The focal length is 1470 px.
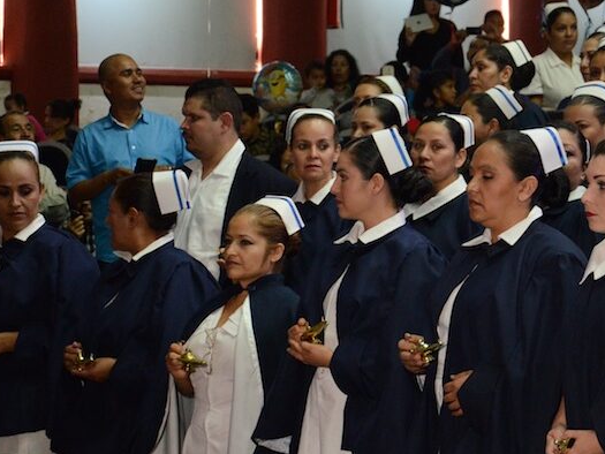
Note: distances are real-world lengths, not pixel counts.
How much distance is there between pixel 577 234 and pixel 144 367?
1749mm

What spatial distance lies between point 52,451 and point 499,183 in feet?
7.88

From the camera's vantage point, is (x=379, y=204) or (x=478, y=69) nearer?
(x=379, y=204)

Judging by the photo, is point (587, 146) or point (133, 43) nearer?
point (587, 146)

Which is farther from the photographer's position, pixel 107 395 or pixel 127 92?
pixel 127 92

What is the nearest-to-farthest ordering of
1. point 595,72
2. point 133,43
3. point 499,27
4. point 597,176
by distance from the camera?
point 597,176
point 595,72
point 499,27
point 133,43

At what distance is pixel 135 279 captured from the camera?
19.3 ft

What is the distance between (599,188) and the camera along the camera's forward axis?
419 cm

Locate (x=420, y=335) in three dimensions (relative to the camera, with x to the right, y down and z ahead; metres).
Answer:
(0.38, 0.36, 4.78)

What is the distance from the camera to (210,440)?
215 inches

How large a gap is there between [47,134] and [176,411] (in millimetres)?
5462

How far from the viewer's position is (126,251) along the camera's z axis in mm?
6004

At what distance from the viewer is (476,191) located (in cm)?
464

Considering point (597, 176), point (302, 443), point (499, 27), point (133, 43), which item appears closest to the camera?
point (597, 176)

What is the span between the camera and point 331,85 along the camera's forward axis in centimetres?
1155

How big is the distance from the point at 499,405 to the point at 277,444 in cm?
125

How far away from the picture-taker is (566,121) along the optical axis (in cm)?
577

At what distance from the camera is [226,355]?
17.9ft

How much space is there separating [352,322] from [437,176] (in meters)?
0.77

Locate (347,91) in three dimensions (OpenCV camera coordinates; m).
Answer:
(0.35, -1.05, 11.34)

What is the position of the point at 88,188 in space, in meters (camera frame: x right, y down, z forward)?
(-1.02, -0.18, 7.06)

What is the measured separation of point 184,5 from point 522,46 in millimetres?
6058

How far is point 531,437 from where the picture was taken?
439 cm
